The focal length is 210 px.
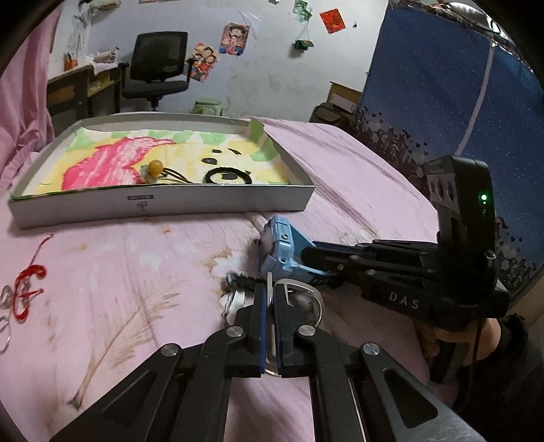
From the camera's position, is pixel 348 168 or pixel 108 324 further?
pixel 348 168

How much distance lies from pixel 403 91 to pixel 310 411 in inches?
55.82

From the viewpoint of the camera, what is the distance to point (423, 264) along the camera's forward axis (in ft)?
0.436

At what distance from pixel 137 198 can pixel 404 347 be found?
0.837ft

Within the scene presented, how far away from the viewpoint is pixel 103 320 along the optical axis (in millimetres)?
86

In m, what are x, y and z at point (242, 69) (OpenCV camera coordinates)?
(-0.263, -1.665, 1.584)

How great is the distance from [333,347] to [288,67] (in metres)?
2.524

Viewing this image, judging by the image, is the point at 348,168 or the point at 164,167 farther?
the point at 348,168

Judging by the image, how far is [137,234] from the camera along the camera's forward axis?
5.77 inches

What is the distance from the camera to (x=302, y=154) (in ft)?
1.232

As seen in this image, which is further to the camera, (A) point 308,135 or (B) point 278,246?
(A) point 308,135

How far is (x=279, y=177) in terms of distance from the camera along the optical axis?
279mm

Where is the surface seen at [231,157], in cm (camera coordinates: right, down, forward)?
(-5.5, -11.9, 29.3)

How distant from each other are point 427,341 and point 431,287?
7.7 cm

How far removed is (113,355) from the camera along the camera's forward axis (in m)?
0.074

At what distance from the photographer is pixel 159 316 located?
0.105 meters

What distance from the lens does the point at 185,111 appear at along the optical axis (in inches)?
65.80

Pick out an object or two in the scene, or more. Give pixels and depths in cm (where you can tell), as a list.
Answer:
- black ring-shaped bracelet (227,177)
- silver metal buckle-shaped clasp (299,289): 13.7 cm
- shallow grey cardboard tray (163,207): 16.6 cm
- amber bead (155,168): 18.6 cm
